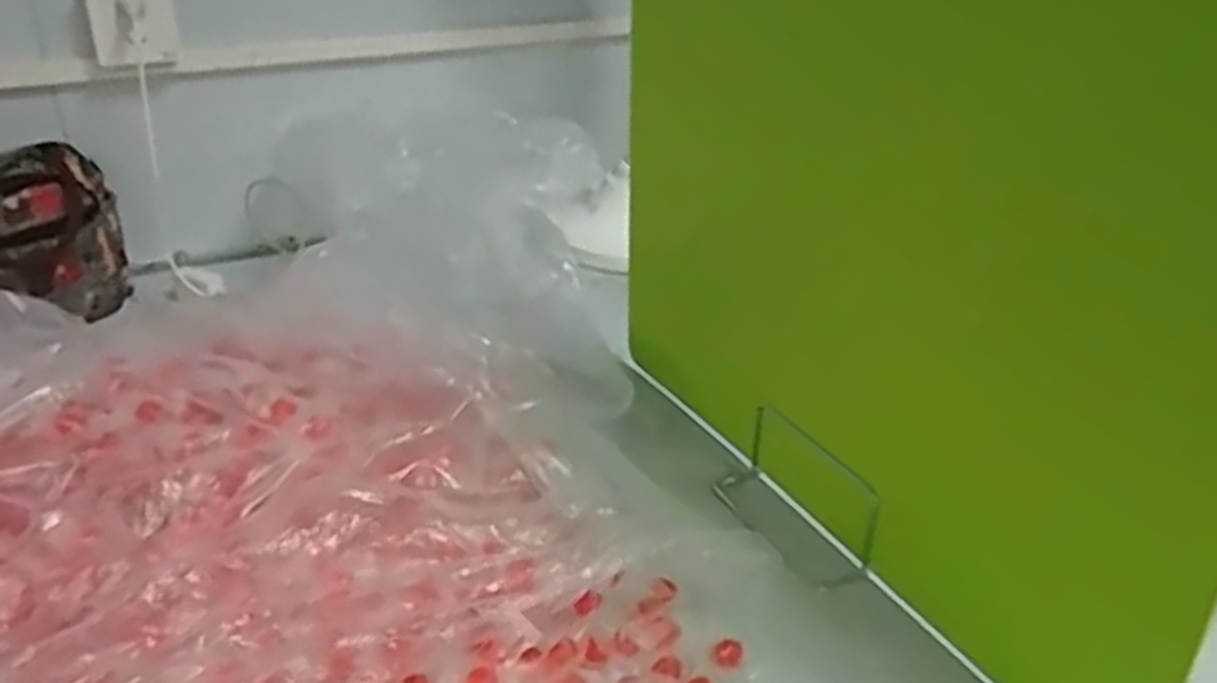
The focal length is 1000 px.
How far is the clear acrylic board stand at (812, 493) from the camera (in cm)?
80.0
